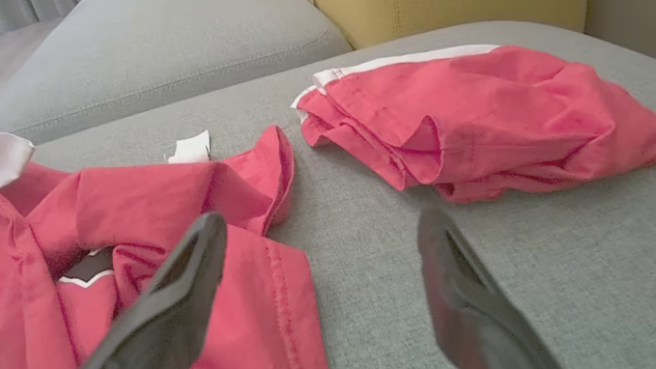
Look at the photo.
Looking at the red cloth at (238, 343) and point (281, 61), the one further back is point (281, 61).
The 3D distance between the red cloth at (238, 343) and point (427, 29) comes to 53.8 cm.
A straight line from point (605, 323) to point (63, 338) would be 21.3 cm long.
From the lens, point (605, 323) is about 18.6 cm away.
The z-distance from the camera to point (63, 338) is 18.4 cm.
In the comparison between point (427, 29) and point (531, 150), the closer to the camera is point (531, 150).
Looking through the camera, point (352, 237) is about 24.0 cm away.
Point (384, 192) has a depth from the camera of 26.3 cm.
